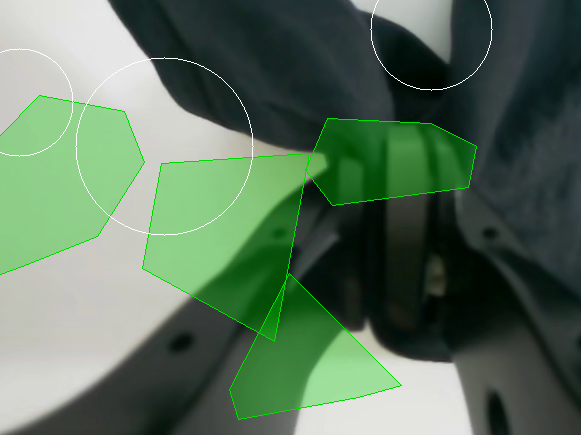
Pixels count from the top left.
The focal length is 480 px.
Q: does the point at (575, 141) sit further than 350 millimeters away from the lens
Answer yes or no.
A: No
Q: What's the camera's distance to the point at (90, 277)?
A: Close to 197 millimeters.
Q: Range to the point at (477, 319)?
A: 83 millimeters, roughly.
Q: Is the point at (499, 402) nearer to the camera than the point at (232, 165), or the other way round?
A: The point at (499, 402) is in front.
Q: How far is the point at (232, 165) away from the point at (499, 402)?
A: My estimate is 134 millimeters.
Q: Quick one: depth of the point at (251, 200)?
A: It's about 188 millimeters away.
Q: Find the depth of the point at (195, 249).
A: 193 millimeters from the camera.
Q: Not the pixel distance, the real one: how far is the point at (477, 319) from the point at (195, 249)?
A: My estimate is 130 millimeters.
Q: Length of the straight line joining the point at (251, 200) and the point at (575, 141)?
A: roughly 124 millimeters
